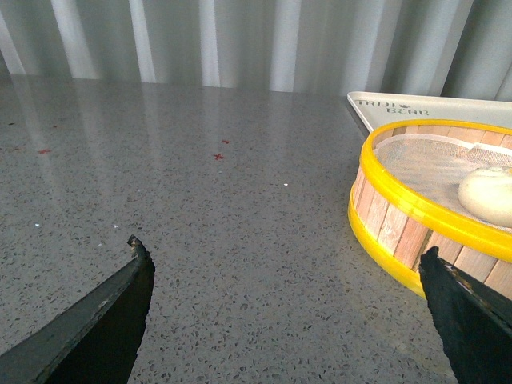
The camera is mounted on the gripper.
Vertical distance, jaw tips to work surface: 10.9 cm.
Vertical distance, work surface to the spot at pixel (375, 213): 3.7 cm.
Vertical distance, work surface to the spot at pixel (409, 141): 4.8 cm.
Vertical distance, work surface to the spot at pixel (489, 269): 4.3 cm.
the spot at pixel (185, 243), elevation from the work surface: 0.0 cm.
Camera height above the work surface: 17.8 cm.
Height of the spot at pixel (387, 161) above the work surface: 4.1 cm.
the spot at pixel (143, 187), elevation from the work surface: 0.0 cm.
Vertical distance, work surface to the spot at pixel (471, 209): 3.0 cm.
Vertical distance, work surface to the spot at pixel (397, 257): 1.7 cm.
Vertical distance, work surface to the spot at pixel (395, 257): 1.6 cm.
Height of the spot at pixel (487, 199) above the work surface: 4.2 cm.
